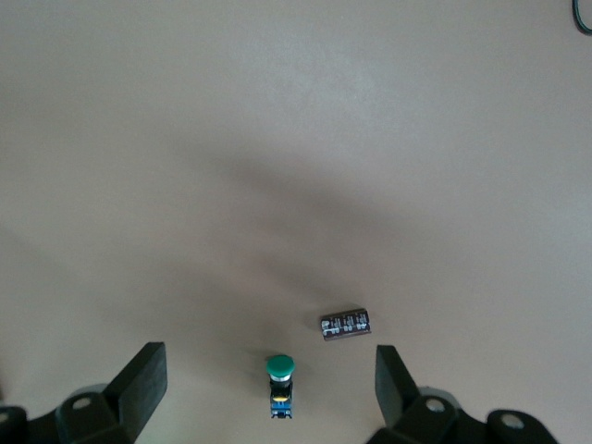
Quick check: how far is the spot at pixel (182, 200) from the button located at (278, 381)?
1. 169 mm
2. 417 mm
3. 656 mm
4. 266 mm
4.
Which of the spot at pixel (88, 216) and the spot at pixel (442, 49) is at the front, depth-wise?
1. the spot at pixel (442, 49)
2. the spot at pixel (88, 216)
1.
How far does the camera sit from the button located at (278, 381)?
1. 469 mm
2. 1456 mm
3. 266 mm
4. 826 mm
1.
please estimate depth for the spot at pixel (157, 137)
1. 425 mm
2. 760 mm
1.
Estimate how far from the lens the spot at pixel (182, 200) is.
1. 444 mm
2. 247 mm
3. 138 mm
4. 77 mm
1.
